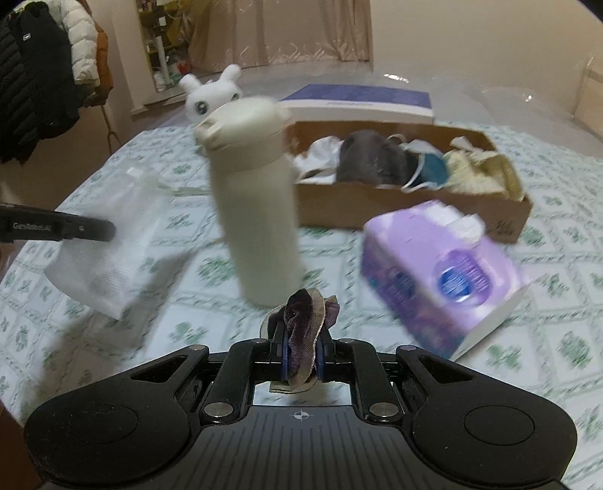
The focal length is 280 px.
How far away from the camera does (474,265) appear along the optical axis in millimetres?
180

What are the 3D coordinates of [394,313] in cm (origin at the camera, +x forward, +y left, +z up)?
(24.2, -8.5, -4.7)

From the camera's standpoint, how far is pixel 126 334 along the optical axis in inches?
10.11

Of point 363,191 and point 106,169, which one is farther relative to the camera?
point 106,169

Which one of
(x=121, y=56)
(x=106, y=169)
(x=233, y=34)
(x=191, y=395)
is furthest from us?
(x=233, y=34)

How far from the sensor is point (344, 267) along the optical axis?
29.5 cm

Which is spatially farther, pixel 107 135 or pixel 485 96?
pixel 107 135

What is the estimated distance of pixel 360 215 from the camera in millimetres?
313

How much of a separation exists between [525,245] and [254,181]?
0.334 meters

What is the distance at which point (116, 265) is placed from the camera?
220mm

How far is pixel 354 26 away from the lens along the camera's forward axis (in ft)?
4.503

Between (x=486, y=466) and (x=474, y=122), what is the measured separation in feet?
2.641

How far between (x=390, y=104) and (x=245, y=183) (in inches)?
19.19

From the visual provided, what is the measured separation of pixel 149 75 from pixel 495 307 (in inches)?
84.07

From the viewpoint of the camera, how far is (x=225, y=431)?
1.94 inches

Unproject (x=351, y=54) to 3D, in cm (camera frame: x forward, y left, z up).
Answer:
(154.0, -35.0, 141.7)

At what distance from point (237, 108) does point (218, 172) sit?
4.6 centimetres

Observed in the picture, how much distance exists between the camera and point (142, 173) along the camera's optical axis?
0.781 ft

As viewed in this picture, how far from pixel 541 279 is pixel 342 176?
0.914ft

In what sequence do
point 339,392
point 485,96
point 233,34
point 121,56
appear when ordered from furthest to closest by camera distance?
point 233,34
point 121,56
point 485,96
point 339,392

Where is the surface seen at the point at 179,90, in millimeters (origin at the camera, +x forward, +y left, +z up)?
(1395, 743, 1047)

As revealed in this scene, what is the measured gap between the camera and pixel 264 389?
0.203m

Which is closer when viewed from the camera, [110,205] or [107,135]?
[110,205]
